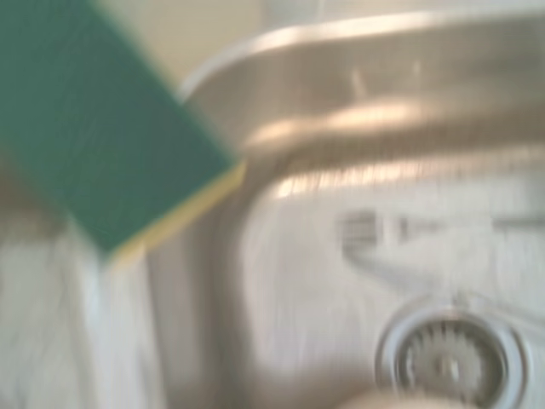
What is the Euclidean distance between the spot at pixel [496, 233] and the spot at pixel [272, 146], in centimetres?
Approx. 19.4 centimetres.
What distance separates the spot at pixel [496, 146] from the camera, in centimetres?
Approx. 41.8 centimetres.
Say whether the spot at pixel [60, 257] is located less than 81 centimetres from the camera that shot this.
Yes.
